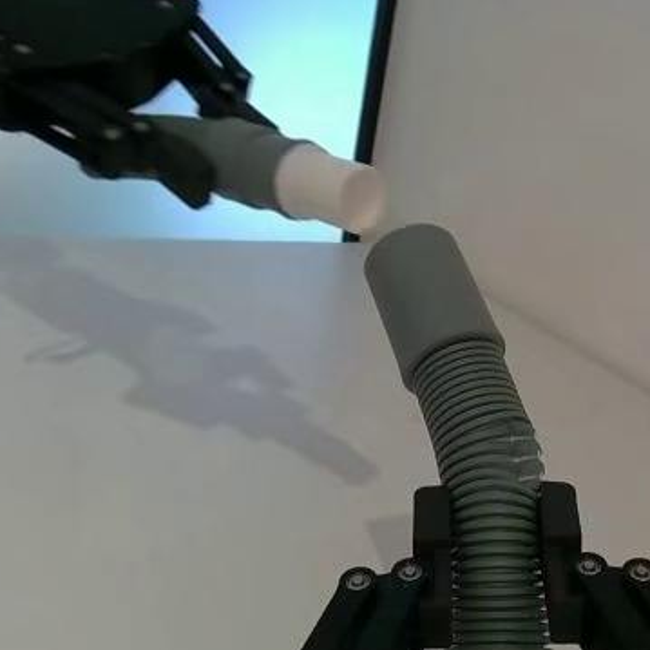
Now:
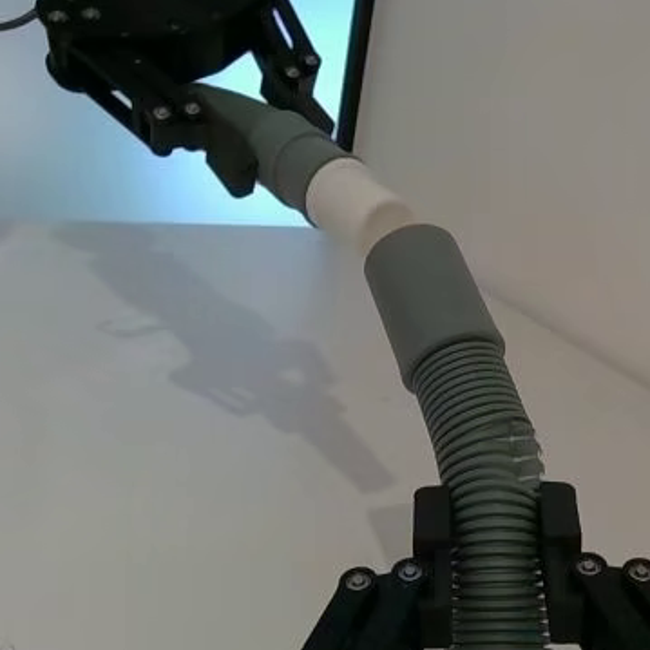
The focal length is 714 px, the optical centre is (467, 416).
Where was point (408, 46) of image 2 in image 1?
[425, 63]
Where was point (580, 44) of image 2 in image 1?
[599, 65]
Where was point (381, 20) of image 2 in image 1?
[398, 37]
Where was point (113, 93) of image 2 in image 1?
moved
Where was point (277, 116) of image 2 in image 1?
moved
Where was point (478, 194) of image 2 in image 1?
[496, 210]
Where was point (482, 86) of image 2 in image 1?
[500, 103]
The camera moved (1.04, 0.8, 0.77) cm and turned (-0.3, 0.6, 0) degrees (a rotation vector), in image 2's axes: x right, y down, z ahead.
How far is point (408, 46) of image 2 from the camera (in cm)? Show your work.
Match in image 1: (425, 63)
Lens distortion: small
Without the rotation = (425, 63) rotated by (0.3, -0.6, 0) degrees = (417, 58)
Parallax in y = 58 − 46 = 12 px
Pixels from centre = 58 − 416 = -358 px
Depth = (focal length × move down − pixels from centre × move ahead) / parallax = (714 × 0.8 − (-358) × 0.77) / 12 = (571.2 − (-275.66)) / 12 = 846.86 / 12 = 70.6 cm
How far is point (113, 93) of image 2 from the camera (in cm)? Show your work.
Match in image 1: it moved, so can't triangulate
Depth by eye ≈ 22.8 cm
